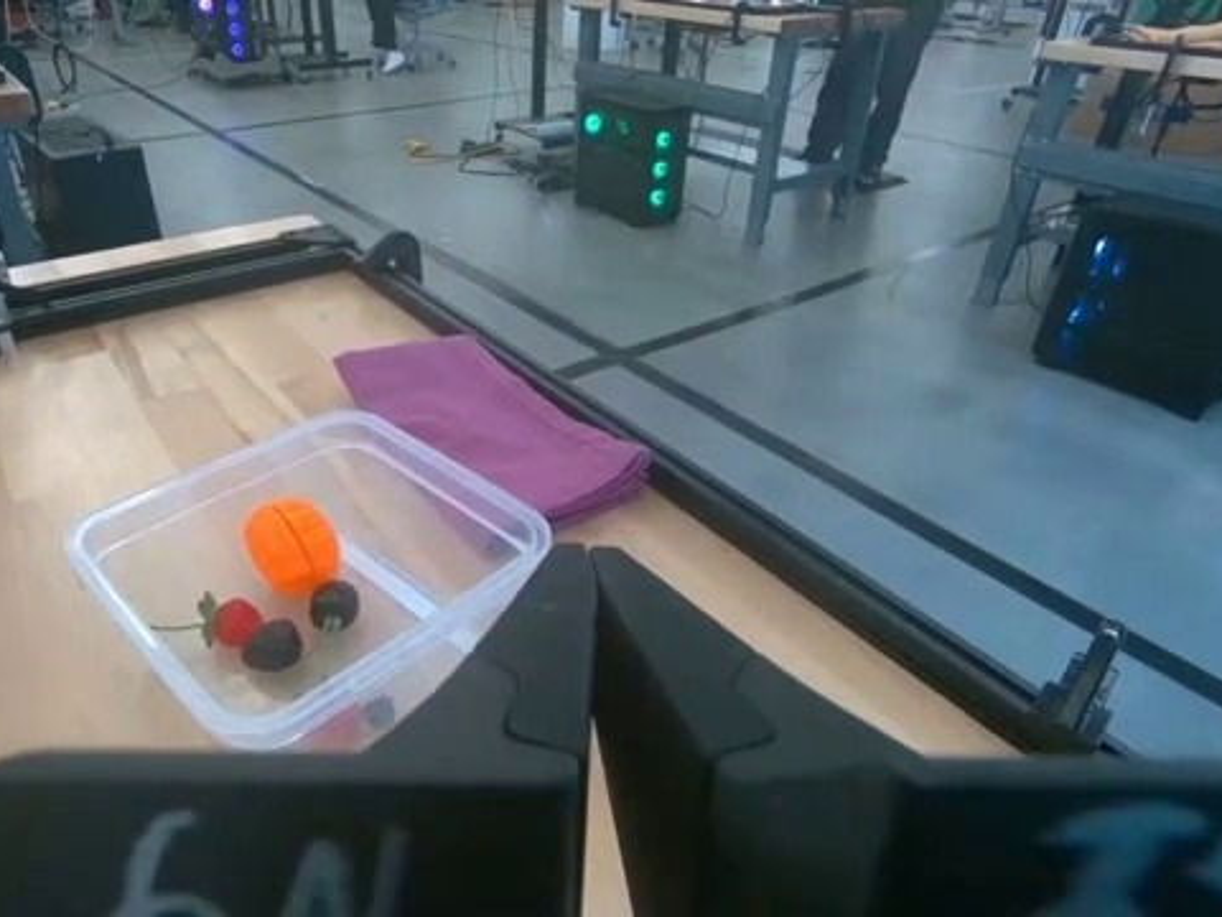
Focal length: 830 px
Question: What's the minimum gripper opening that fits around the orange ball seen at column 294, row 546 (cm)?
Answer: 4.0

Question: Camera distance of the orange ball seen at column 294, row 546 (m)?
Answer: 0.407

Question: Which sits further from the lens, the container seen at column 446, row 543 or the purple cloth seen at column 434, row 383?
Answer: purple cloth

